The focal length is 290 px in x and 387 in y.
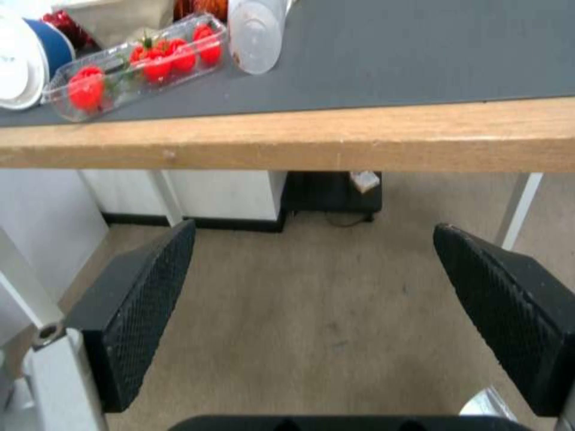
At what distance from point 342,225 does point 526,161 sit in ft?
3.280

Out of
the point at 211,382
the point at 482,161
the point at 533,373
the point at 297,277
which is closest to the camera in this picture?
the point at 533,373

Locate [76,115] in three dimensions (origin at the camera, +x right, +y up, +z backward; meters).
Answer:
(-0.221, 0.081, -0.299)

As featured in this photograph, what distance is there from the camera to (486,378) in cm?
75.7

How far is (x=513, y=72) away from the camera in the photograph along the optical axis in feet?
0.717

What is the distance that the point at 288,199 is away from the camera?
3.979 ft

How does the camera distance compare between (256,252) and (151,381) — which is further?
(256,252)

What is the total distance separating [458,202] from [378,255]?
398 mm

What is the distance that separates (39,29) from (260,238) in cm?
88.9

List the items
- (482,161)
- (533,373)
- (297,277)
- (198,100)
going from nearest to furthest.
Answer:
1. (533,373)
2. (482,161)
3. (198,100)
4. (297,277)

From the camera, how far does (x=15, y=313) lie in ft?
3.558

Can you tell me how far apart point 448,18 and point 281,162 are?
0.789 feet

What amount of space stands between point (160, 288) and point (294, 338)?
874 mm

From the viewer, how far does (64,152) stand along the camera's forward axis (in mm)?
292

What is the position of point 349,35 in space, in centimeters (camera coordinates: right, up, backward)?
(7.2, 16.1, -33.9)

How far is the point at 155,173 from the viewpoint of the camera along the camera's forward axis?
1.079 meters

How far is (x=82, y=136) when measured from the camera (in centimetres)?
29.6

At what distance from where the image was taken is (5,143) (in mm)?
316

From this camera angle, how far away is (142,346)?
0.261 feet

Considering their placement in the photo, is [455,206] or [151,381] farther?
[455,206]

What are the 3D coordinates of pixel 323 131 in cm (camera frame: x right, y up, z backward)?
(2.6, 4.8, -21.7)

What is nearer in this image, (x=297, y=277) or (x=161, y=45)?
(x=161, y=45)

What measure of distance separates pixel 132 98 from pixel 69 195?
1.159 metres
